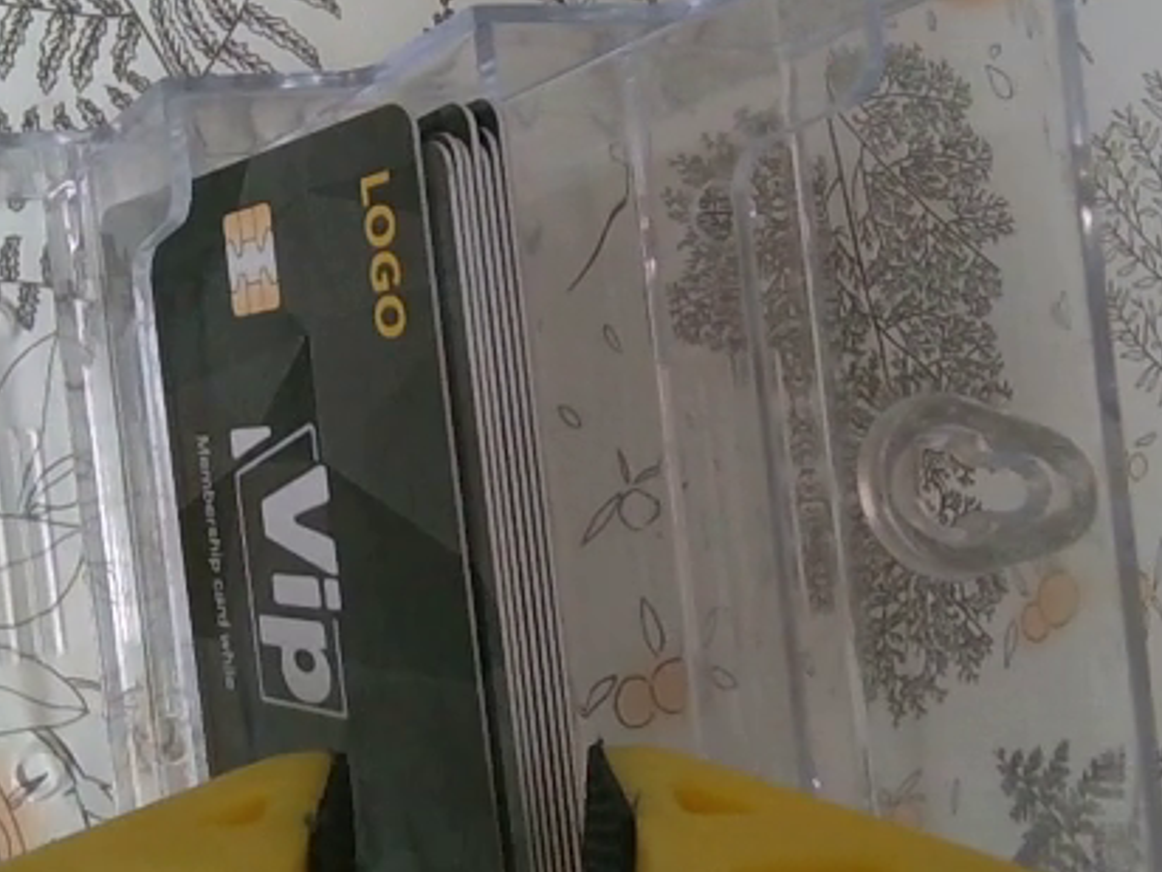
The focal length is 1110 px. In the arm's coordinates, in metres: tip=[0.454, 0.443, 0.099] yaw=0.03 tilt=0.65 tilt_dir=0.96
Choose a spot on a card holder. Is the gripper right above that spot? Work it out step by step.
Card holder: at (824, 430)
Going straight down, the gripper lands at: (456, 789)
Error right in the image ≈ 0.109 m
Error up in the image ≈ 0.034 m
Image right, in the arm's axes = (cos(yaw), sin(yaw)) = (cos(0.03), sin(0.03)) = (1.000, 0.030)
Image up, in the arm's axes = (-sin(yaw), cos(yaw)) = (-0.030, 1.000)
Move = error right × image right + error up × image up = 0.109 × (1.000, 0.030) + 0.034 × (-0.030, 1.000) = (0.108, 0.037) m
New position = tip + move = (0.454, 0.443) + (0.108, 0.037) = (0.562, 0.480) m
Distance to move = √(0.108² + 0.037²) = 0.114 m
Lined up (within 0.02 m)? 0.114 ≥ 0.02, so no
